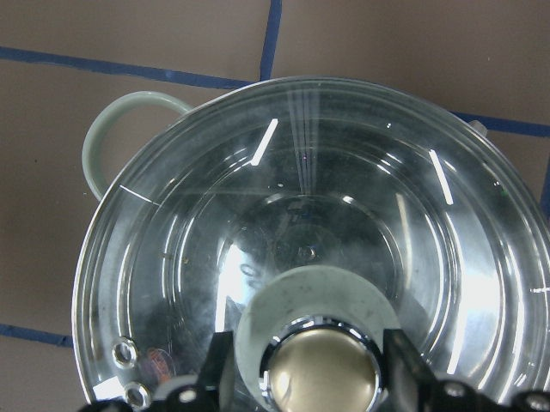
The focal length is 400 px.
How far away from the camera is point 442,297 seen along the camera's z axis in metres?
0.242

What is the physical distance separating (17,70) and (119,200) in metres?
0.224

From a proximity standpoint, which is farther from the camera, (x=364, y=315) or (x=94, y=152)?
(x=94, y=152)

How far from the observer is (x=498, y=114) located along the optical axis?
0.319 meters

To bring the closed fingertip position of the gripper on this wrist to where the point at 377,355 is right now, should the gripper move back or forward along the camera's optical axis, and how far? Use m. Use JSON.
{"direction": "back", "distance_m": 0.021}

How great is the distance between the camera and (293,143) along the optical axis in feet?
0.720

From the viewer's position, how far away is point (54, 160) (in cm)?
33.9

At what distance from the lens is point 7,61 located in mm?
336

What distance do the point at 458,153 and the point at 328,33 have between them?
0.570 feet

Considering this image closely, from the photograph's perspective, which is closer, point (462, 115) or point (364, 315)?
point (364, 315)

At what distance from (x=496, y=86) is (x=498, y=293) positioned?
18.6cm

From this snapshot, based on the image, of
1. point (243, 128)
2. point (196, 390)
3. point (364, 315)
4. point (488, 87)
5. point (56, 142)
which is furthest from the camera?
point (56, 142)

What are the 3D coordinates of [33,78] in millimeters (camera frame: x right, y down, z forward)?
(-206, -108, 336)

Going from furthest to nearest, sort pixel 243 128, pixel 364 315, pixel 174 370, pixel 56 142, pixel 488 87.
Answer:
pixel 56 142 → pixel 488 87 → pixel 174 370 → pixel 243 128 → pixel 364 315

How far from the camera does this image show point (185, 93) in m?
0.330

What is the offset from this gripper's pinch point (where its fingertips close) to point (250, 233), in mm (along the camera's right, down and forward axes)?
(-28, -41, 93)

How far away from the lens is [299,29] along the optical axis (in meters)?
0.323

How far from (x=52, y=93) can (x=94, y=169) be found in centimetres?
16.7

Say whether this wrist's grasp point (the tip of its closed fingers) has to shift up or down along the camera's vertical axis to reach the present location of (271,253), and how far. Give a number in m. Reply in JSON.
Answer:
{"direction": "up", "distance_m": 0.027}

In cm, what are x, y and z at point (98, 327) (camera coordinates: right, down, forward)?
(-9.2, 6.2, 20.5)

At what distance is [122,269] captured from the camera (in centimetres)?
21.1

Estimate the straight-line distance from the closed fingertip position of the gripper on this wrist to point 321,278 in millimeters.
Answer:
29

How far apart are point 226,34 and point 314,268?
23.7 cm

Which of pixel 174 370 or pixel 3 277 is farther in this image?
pixel 3 277

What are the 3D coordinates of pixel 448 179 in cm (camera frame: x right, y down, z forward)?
(9.0, -1.4, 21.1)

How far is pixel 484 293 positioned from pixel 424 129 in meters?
0.098

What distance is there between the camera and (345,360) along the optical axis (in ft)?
0.451
